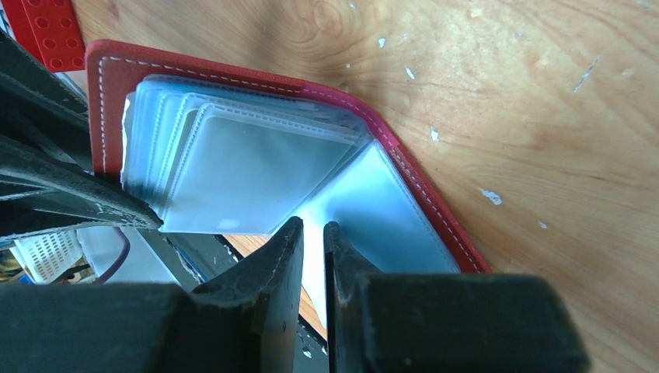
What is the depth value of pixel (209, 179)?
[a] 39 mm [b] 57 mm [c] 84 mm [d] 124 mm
[d]
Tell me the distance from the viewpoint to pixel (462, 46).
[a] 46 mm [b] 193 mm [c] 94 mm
[c]
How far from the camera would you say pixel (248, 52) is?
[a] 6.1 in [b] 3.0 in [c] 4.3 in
[a]
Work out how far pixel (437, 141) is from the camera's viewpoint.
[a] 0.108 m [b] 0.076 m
[a]
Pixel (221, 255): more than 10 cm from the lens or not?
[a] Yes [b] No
[a]
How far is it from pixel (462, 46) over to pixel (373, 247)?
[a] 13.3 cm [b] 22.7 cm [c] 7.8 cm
[c]
